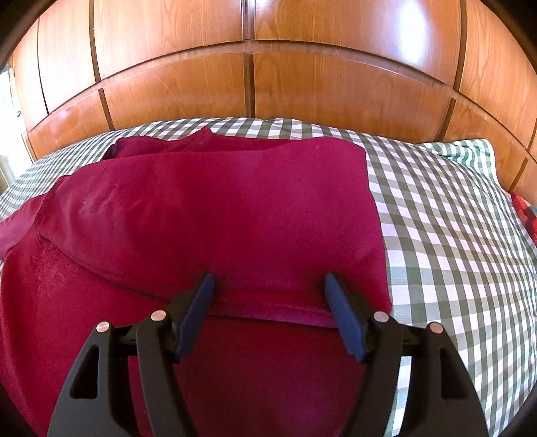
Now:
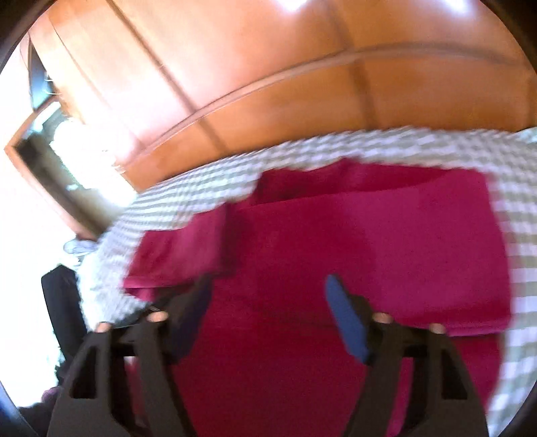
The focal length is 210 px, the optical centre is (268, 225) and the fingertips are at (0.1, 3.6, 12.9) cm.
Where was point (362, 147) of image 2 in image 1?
[226, 126]
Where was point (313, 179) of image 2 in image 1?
[167, 146]
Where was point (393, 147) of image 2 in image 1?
[258, 128]
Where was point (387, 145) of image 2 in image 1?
[252, 126]
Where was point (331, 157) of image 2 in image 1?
[193, 131]
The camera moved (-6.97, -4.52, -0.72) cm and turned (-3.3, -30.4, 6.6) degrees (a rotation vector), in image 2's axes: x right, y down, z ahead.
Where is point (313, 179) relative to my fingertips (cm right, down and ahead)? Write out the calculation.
In image 1: (167, 146)
Lens distortion: too large to triangulate
Estimated depth ≈ 25.4 cm
Right of the camera ≈ 5.7 cm
Down from the camera ≈ -5.8 cm
Offset = (right, down, depth) − fingertips = (5.7, -5.8, 25.4) − (0.1, 3.6, 12.9) = (5.6, -9.4, 12.5) cm
Between the fingers? no
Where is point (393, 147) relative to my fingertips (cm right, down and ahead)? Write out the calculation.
In image 1: (258, 128)
Lens distortion: too large to triangulate
Estimated depth ≈ 24.4 cm
Right of the camera ≈ 17.7 cm
Down from the camera ≈ -11.1 cm
Offset = (right, down, depth) − fingertips = (17.7, -11.1, 24.4) − (0.1, 3.6, 12.9) = (17.6, -14.7, 11.5) cm
Between the fingers? no
